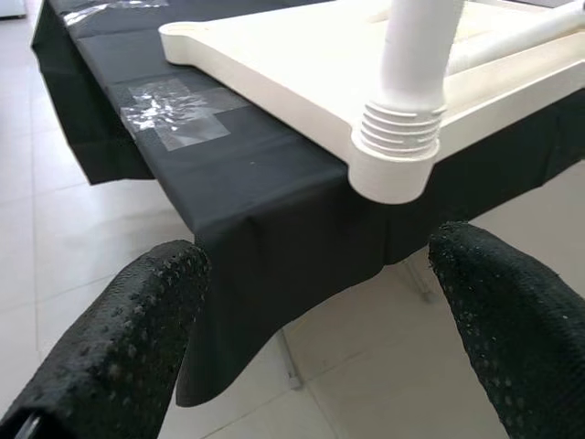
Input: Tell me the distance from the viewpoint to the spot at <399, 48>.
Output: 197 millimetres
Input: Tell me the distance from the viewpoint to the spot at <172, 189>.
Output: 269 millimetres
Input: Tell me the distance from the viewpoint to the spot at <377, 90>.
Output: 220 millimetres
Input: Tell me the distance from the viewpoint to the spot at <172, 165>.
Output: 287 millimetres
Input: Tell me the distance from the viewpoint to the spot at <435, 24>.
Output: 185 millimetres
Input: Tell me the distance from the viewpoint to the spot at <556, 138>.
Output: 382 millimetres
